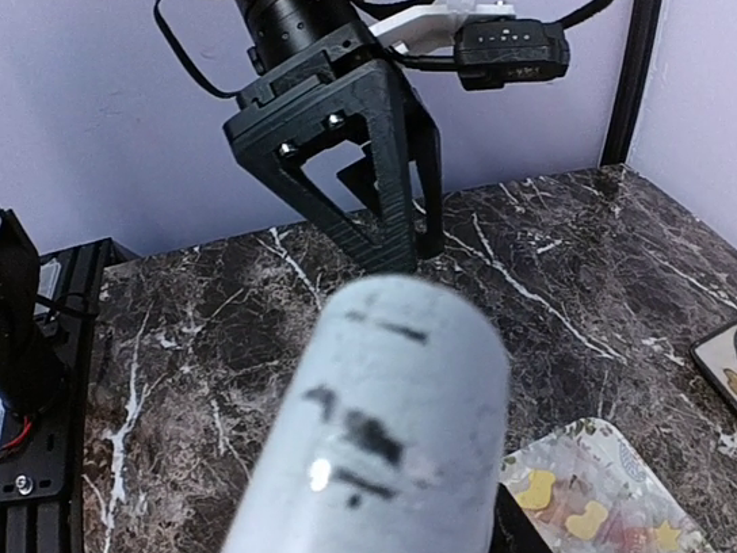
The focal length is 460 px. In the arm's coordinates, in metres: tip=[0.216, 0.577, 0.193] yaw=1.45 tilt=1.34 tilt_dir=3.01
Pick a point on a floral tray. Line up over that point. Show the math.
Floral tray: at (615, 527)
Going straight down, the gripper lands at: (401, 504)
Offset right in the image ≈ 0.139 m
Offset up in the image ≈ 0.042 m (measured in the arm's xy plane; from this camera angle, the point appears below the landing spot)
Image right, in the arm's axes = (cos(yaw), sin(yaw)) = (cos(1.45), sin(1.45)) = (0.121, 0.993)
Image up, in the arm's axes = (-sin(yaw), cos(yaw)) = (-0.993, 0.121)
Move = offset right × image right + offset up × image up = 0.139 × (0.121, 0.993) + 0.042 × (-0.993, 0.121) = (-0.025, 0.143) m
Target = tip + move = (0.216, 0.577) + (-0.025, 0.143) = (0.191, 0.720) m
Distance to move = √((-0.025)² + 0.143²) = 0.145 m
Lined up before moving (within 0.02 m)? 0.145 ≥ 0.02, so no
